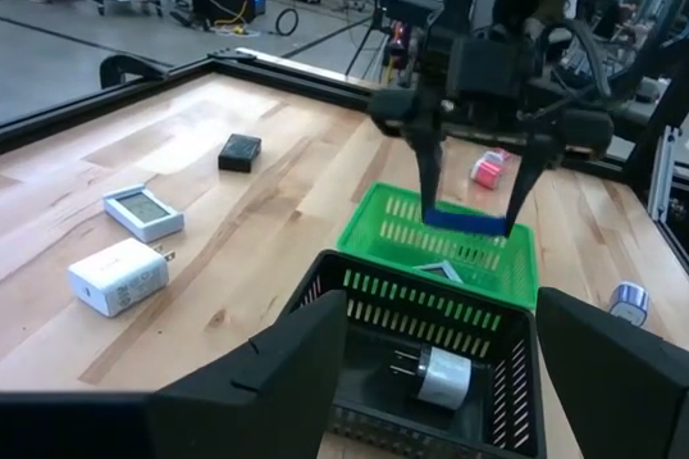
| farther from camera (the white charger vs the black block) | the black block |
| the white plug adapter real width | 2.8 centimeters |
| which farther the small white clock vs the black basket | the small white clock |
